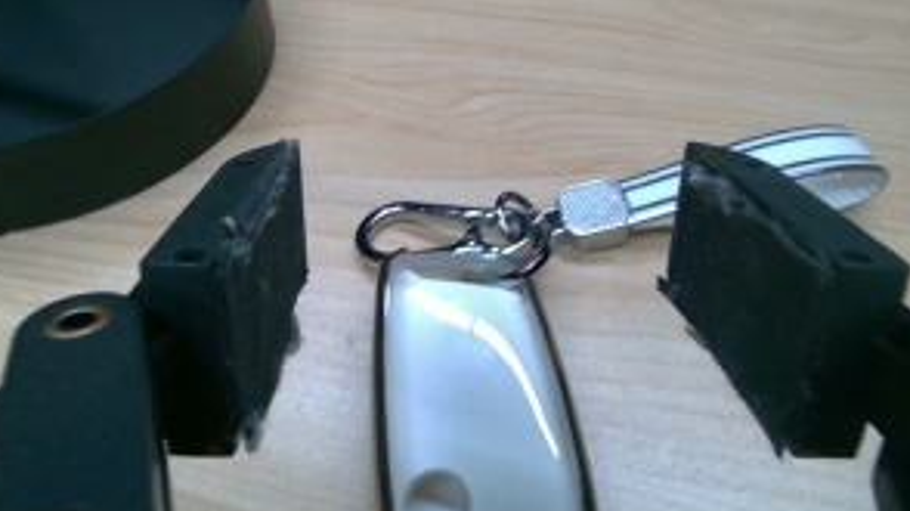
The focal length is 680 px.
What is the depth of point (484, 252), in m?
0.160
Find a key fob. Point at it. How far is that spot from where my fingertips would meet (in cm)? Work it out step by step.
Where the fingertips would meet: at (488, 206), depth ≈ 11.2 cm
Key fob: at (478, 444), depth ≈ 12.8 cm
Ahead = object depth − fingertip depth = 12.8 − 11.2 = 1.6 cm
Right of the fingertips ≈ -0.1 cm
Down from the fingertips ≈ 4.6 cm
Total distance = √(ahead² + right² + down²) = √(1.6² + (-0.1)² + 4.6²) = 4.9 cm
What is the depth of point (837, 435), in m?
0.071
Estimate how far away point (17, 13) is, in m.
0.247
